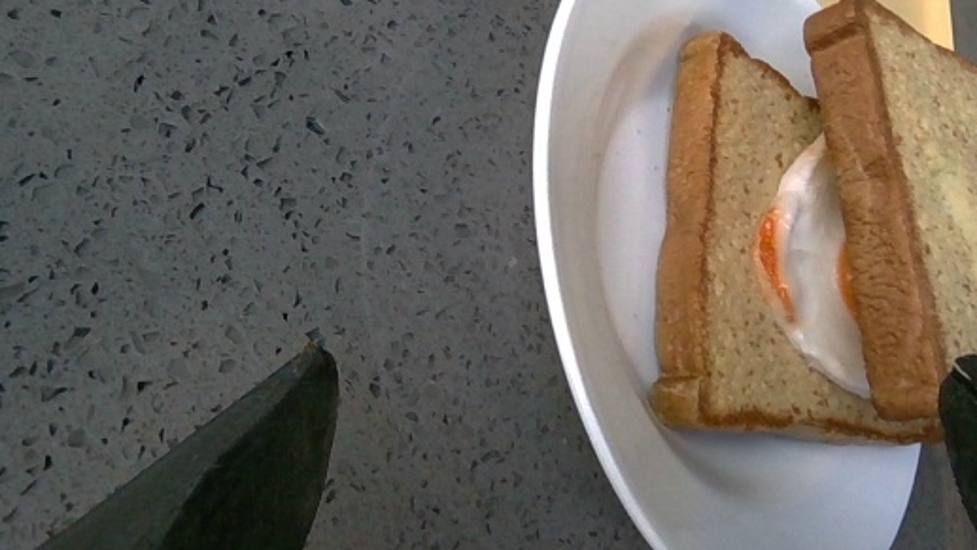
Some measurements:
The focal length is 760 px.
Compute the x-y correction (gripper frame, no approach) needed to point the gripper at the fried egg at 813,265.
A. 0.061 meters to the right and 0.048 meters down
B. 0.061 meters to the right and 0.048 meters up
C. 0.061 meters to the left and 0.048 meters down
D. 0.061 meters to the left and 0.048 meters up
A

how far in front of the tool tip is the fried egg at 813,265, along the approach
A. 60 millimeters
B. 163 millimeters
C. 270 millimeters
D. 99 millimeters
D

